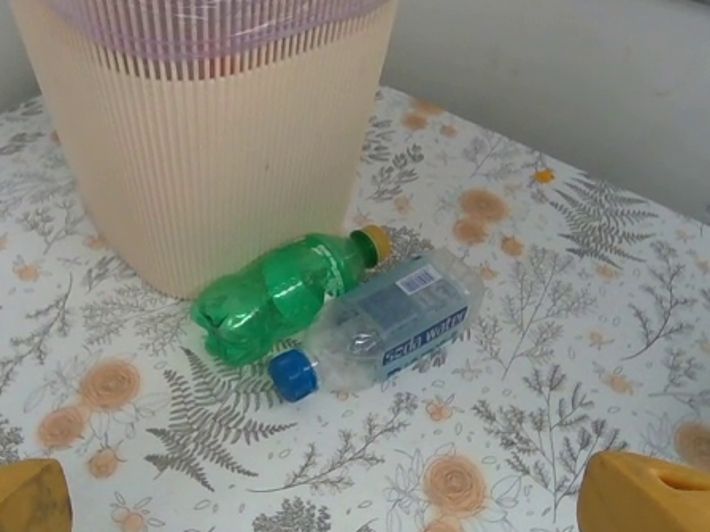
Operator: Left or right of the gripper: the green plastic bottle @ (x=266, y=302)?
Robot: Left.
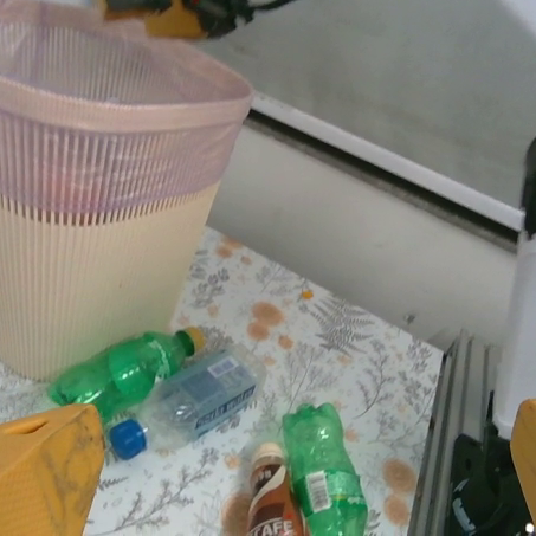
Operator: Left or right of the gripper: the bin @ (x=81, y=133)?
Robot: Left.
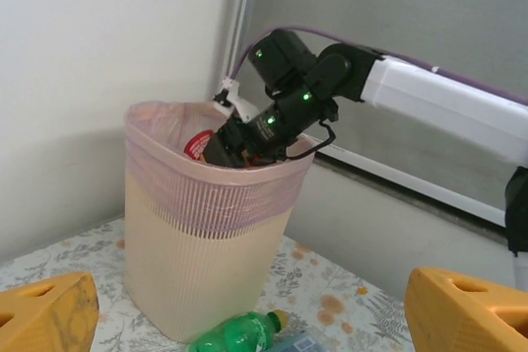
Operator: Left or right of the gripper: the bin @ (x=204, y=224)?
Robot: Left.
